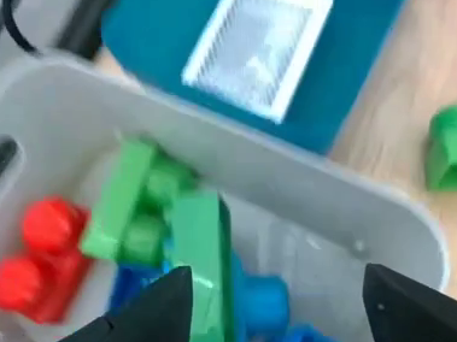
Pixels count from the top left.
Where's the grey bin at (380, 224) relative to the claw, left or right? Right.
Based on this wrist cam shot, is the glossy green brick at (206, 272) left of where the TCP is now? Yes.
